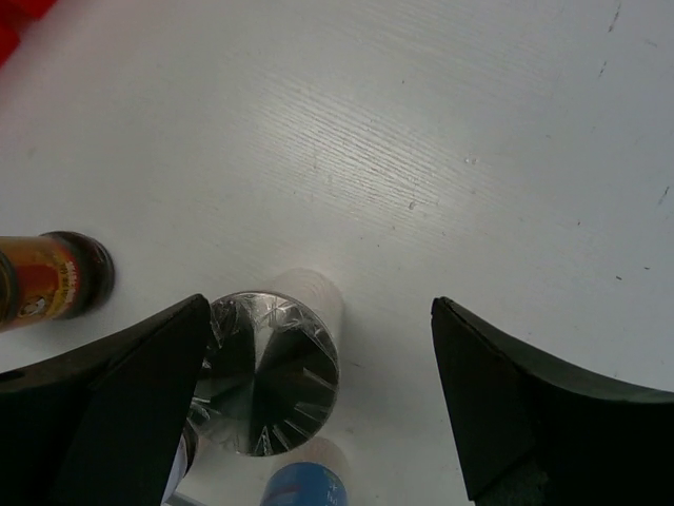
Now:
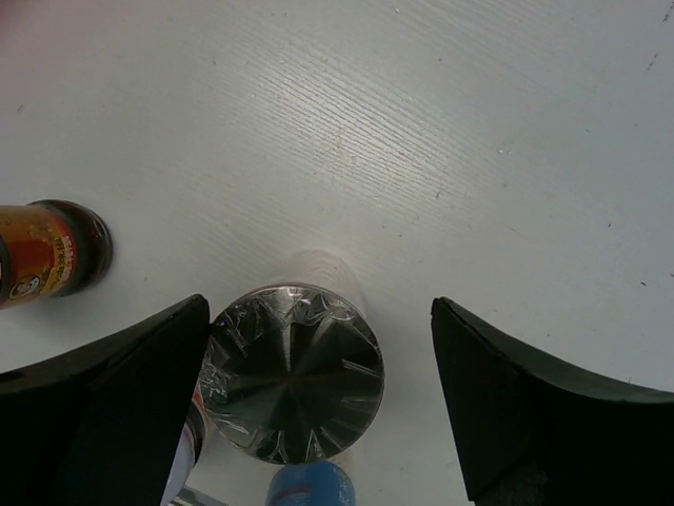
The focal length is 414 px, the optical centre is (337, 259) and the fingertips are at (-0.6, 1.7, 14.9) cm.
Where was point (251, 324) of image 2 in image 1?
[230, 320]
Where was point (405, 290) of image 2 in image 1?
[386, 297]
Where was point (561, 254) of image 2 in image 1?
[535, 254]
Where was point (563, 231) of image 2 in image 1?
[534, 232]
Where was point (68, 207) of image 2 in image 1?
[73, 236]
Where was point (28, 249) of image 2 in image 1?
[34, 272]
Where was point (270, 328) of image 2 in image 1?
[246, 327]
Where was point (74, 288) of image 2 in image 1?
[78, 310]
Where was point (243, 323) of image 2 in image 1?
[224, 318]
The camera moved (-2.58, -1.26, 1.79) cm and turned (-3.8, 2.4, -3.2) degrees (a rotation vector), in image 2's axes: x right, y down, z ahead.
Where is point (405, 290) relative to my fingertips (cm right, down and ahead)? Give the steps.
Match in image 1: (386, 297)
Lens distortion: small
Without the rotation = (386, 297) rotated by (3.8, -2.4, 3.2) degrees = (367, 272)
Disparity in x = 367 - 405 = -38 px
Pixels from centre = 367 - 337 = 30 px
Depth = (focal length × move right - pixels from centre × move ahead) / disparity = (414 × (-2.58) - 30 × 1.79) / (-38) = (-1068.12 - 53.7) / (-38) = -1121.82 / (-38) = 29.5 cm
Right of the camera = (x - centre x) × depth / focal length = (405 - 337) × 29.5 / 414 = 4.8 cm
Down from the camera = (y - centre y) × depth / focal length = (290 - 259) × 29.5 / 414 = 2.2 cm
Offset = (right, down, depth) - fingertips = (4.8, 2.2, 29.5) - (-0.6, 1.7, 14.9) = (5.4, 0.5, 14.6) cm
Is that point where the fingertips would close? no
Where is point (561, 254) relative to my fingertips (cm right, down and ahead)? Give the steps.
Match in image 1: (535, 254)
Lens distortion: small
Without the rotation = (535, 254) rotated by (3.8, -2.4, 3.2) degrees = (515, 237)
Disparity in x = 515 - 561 = -46 px
Pixels from centre = 515 - 337 = 178 px
Depth = (focal length × move right - pixels from centre × move ahead) / disparity = (414 × (-2.58) - 178 × 1.79) / (-46) = (-1068.12 - 318.62) / (-46) = -1386.74 / (-46) = 30.1 cm
Right of the camera ≈ 16.4 cm
Down from the camera ≈ -0.3 cm
Offset = (right, down, depth) - fingertips = (16.4, -0.3, 30.1) - (-0.6, 1.7, 14.9) = (17.0, -2.0, 15.2) cm
Is that point where the fingertips would close? no
